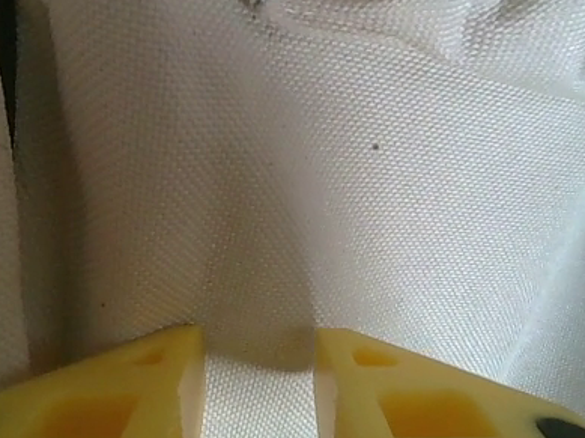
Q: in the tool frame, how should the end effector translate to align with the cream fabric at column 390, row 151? 2.0 cm to the right, 2.9 cm up
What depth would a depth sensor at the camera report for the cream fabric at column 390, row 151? Approx. 9.4 cm
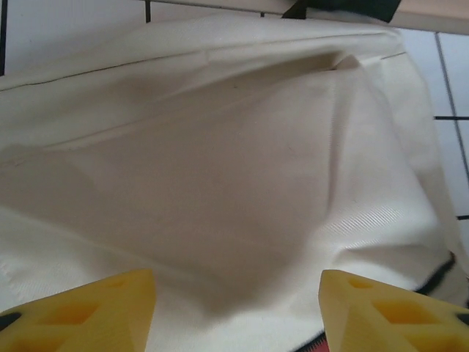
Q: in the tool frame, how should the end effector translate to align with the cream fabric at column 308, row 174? 3.9 cm to the right, 0.5 cm up
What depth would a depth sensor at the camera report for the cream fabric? Approx. 15.6 cm
